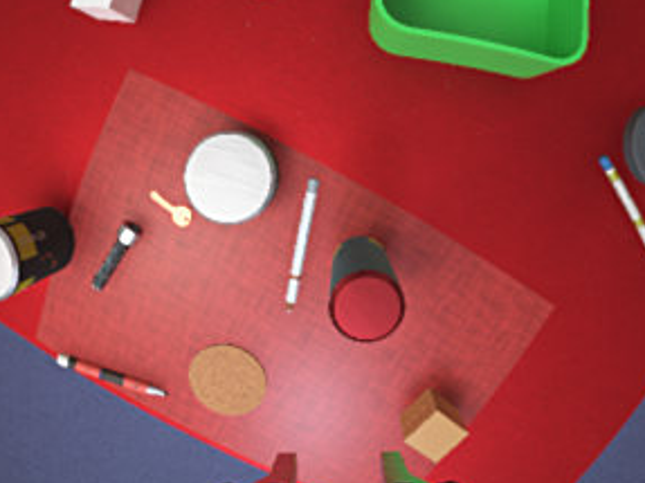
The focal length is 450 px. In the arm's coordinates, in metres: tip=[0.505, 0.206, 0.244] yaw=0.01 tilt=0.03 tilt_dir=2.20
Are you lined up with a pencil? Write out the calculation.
Pencil: pixel (302, 241)
Going straight down, the gripper lands at: (340, 313)
Gap right in the picture ≈ -0.036 m
Gap up in the picture ≈ 0.026 m
Picture right, in the arm's axes = (cos(yaw), sin(yaw)) = (cos(0.01), sin(0.01)) = (1.000, 0.010)
Picture up, in the arm's axes = (-sin(yaw), cos(yaw)) = (-0.010, 1.000)
Move = gap right × picture right + gap up × picture up = -0.036 × (1.000, 0.010) + 0.026 × (-0.010, 1.000) = (-0.036, 0.026) m
Target = tip + move = (0.505, 0.206) + (-0.036, 0.026) = (0.469, 0.232) m
Distance to move = √((-0.036)² + 0.026²) = 0.044 m
Lined up (within 0.02 m)? 0.044 ≥ 0.02, so no
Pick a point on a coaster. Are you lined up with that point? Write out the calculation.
Coaster: pixel (228, 378)
Going straight down, the gripper lands at: (340, 313)
Gap right in the picture ≈ -0.122 m
Gap up in the picture ≈ -0.122 m
Picture right, in the arm's axes = (cos(yaw), sin(yaw)) = (cos(0.01), sin(0.01)) = (1.000, 0.010)
Picture up, in the arm's axes = (-sin(yaw), cos(yaw)) = (-0.010, 1.000)
Move = gap right × picture right + gap up × picture up = -0.122 × (1.000, 0.010) + (-0.122) × (-0.010, 1.000) = (-0.121, -0.123) m
Target = tip + move = (0.505, 0.206) + (-0.121, -0.123) = (0.384, 0.083) m
Distance to move = √((-0.121)² + (-0.123)²) = 0.173 m
Lined up (within 0.02 m)? 0.173 ≥ 0.02, so no
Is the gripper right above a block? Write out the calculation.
Block: pixel (432, 425)
Going straight down, the gripper lands at: (340, 313)
Gap right in the picture ≈ 0.090 m
Gap up in the picture ≈ -0.153 m
Picture right, in the arm's axes = (cos(yaw), sin(yaw)) = (cos(0.01), sin(0.01)) = (1.000, 0.010)
Picture up, in the arm's axes = (-sin(yaw), cos(yaw)) = (-0.010, 1.000)
Move = gap right × picture right + gap up × picture up = 0.090 × (1.000, 0.010) + (-0.153) × (-0.010, 1.000) = (0.092, -0.152) m
Target = tip + move = (0.505, 0.206) + (0.092, -0.152) = (0.597, 0.054) m
Distance to move = √(0.092² + (-0.152)²) = 0.178 m
Lined up (within 0.02 m)? 0.178 ≥ 0.02, so no
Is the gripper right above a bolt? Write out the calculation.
Bolt: pixel (126, 237)
Going straight down, the gripper lands at: (340, 313)
Gap right in the picture ≈ -0.207 m
Gap up in the picture ≈ 0.039 m
Picture right, in the arm's axes = (cos(yaw), sin(yaw)) = (cos(0.01), sin(0.01)) = (1.000, 0.010)
Picture up, in the arm's axes = (-sin(yaw), cos(yaw)) = (-0.010, 1.000)
Move = gap right × picture right + gap up × picture up = -0.207 × (1.000, 0.010) + 0.039 × (-0.010, 1.000) = (-0.207, 0.037) m
Target = tip + move = (0.505, 0.206) + (-0.207, 0.037) = (0.298, 0.243) m
Distance to move = √((-0.207)² + 0.037²) = 0.210 m
Lined up (within 0.02 m)? 0.210 ≥ 0.02, so no
